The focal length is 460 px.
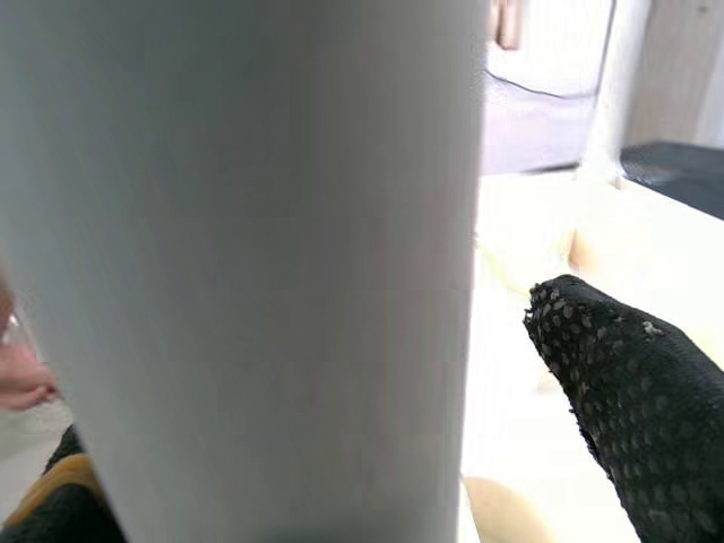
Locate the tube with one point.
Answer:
[261,260]

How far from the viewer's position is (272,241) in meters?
0.042

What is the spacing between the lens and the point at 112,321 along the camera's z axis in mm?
45

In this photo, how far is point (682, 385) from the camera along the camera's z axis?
6.1 centimetres

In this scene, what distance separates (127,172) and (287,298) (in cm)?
1.8

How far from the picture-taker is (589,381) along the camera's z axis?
7.4 cm

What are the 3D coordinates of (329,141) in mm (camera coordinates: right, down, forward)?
(-3, -11, 40)

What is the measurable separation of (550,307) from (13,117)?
0.083 metres

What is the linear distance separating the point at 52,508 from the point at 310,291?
0.173ft

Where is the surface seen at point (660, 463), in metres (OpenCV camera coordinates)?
(0.039, 0.026, 0.060)

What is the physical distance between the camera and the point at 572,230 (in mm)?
463

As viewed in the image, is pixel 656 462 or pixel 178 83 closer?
pixel 178 83

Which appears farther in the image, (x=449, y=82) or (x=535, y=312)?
(x=535, y=312)

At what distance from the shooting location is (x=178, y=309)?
44 mm

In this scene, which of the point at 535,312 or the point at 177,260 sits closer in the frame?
the point at 177,260

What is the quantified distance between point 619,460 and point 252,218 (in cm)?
6.3

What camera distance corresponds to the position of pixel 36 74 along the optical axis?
36mm

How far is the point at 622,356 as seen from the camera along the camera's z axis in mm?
69
